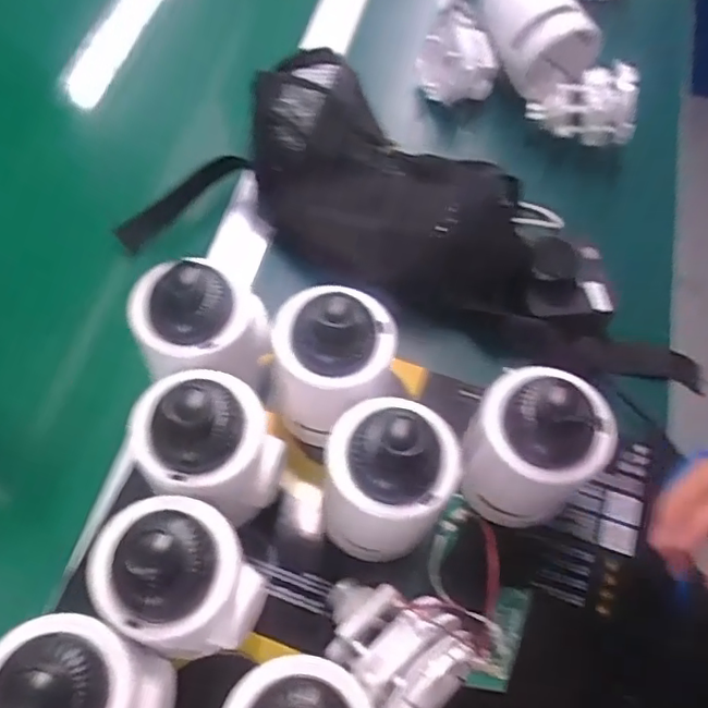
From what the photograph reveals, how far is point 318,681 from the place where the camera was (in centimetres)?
30.5

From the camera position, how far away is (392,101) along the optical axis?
767 millimetres

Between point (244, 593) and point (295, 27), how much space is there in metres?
0.777

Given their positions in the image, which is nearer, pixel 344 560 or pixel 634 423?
pixel 344 560

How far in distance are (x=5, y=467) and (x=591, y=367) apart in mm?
684

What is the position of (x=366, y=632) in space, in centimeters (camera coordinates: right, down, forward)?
(0.7, 16.1, 36.9)

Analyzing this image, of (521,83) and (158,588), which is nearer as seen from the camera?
(158,588)

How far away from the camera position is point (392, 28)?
2.300ft

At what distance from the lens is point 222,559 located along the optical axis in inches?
13.23

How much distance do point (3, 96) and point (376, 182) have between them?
0.844m

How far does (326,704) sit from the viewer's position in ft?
0.980

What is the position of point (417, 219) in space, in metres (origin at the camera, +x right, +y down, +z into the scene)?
(0.050, -0.106, 0.528)

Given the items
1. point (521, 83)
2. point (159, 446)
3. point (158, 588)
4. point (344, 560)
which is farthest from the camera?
point (521, 83)

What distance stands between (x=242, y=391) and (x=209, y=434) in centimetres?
3.6

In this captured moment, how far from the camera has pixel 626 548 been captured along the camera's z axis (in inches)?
17.29

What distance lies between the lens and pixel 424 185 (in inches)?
20.44

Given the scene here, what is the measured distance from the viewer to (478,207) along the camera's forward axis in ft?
1.705

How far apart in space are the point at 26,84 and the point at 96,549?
38.62 inches

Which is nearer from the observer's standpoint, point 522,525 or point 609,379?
point 522,525

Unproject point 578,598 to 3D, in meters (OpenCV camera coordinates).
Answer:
(0.146, 0.159, 0.423)

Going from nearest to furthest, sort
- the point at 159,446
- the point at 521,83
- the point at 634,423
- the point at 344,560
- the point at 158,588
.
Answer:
the point at 158,588 < the point at 159,446 < the point at 344,560 < the point at 634,423 < the point at 521,83

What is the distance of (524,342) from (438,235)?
10.8 centimetres

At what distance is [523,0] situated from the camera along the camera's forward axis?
59.8 centimetres
